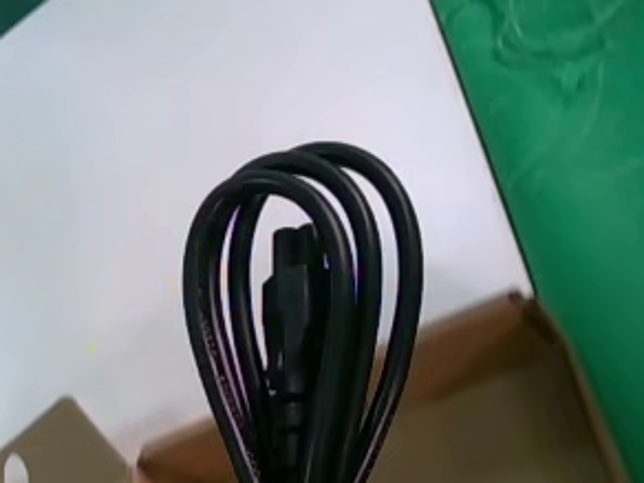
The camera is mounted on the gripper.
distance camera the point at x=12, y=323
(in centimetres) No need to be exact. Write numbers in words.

fifty-one centimetres

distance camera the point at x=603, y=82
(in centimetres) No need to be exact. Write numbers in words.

thirty-eight centimetres

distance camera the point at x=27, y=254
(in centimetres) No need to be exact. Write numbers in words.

fifty-three centimetres

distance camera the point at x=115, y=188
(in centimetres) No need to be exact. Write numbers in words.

fifty-one centimetres

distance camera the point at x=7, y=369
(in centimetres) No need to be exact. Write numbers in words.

forty-nine centimetres

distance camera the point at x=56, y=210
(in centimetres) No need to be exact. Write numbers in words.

fifty-three centimetres

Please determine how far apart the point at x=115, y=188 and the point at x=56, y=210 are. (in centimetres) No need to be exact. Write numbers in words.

five centimetres

